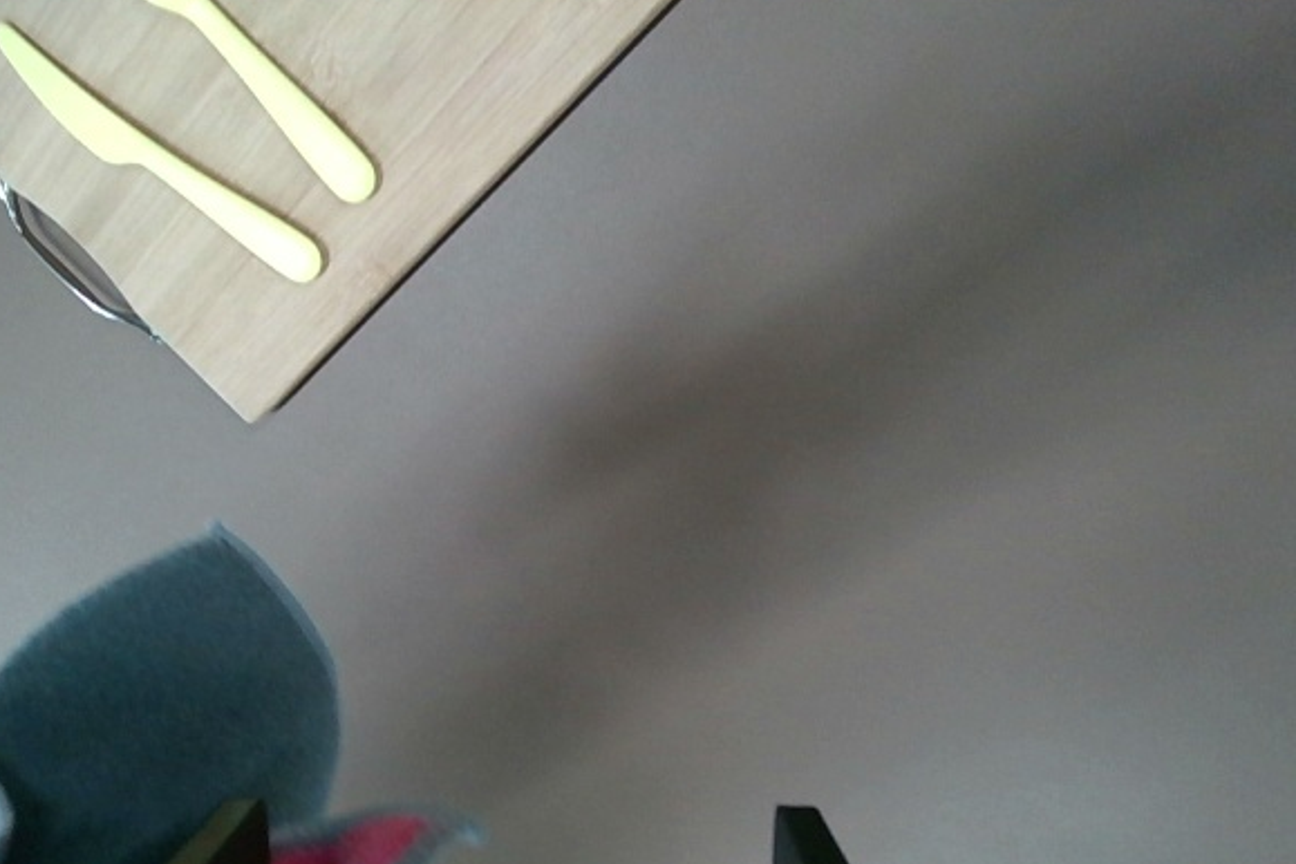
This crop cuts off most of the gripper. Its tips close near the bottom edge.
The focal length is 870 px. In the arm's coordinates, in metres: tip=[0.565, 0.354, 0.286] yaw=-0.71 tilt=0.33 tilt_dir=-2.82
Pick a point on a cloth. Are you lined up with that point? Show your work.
Cloth: at (173, 695)
Going straight down, the gripper lands at: (657, 405)
Offset right in the image: about -0.081 m
Offset up in the image: about 0.010 m (measured parallel to the ground, though from here the point appears below the landing spot)
Image right, in the arm's axes = (cos(yaw), sin(yaw)) = (cos(-0.71), sin(-0.71)) = (0.758, -0.652)
Image up, in the arm's axes = (-sin(yaw), cos(yaw)) = (0.652, 0.758)
Move = offset right * image right + offset up * image up = -0.081 * (0.758, -0.652) + 0.010 * (0.652, 0.758) = (-0.055, 0.060) m
Target = tip + move = (0.565, 0.354) + (-0.055, 0.060) = (0.510, 0.414) m
Distance to move = sqrt((-0.055)^2 + 0.060^2) = 0.081 m
Lined up (within 0.02 m)? 0.081 >= 0.02, so no
